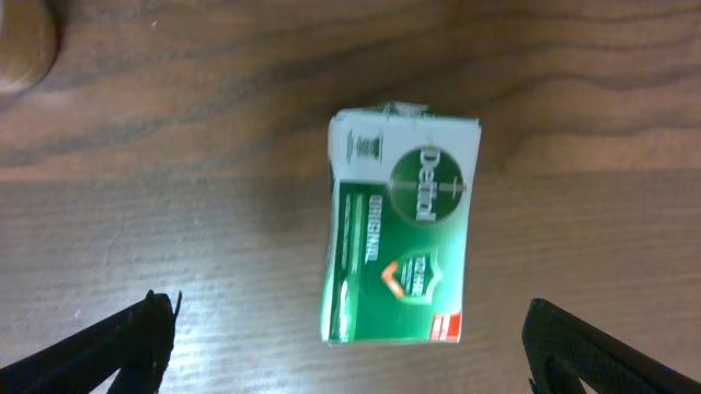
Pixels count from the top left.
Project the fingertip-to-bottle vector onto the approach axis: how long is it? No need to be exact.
It's 63 mm.
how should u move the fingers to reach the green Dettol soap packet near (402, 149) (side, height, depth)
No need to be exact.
It's 19 mm right, 34 mm up and 47 mm forward.
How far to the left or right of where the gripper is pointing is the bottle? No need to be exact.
It comes to 111 mm left.
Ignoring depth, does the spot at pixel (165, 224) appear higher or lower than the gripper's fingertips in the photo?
In the photo, the spot at pixel (165, 224) appears higher than the gripper's fingertips.
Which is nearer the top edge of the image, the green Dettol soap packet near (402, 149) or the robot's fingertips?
The green Dettol soap packet near (402, 149) is closer to the top edge than the robot's fingertips.
